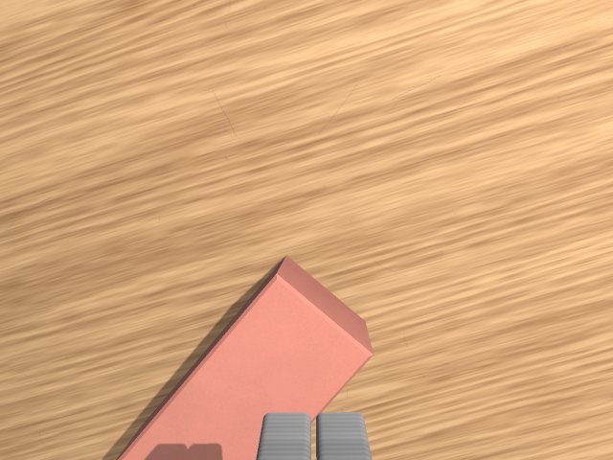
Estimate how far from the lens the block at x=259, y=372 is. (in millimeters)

189

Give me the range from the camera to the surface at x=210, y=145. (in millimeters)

227

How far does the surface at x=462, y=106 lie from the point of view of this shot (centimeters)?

22.0

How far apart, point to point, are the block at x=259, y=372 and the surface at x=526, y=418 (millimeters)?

139

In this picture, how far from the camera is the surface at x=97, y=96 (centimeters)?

22.7

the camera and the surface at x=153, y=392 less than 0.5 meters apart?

yes

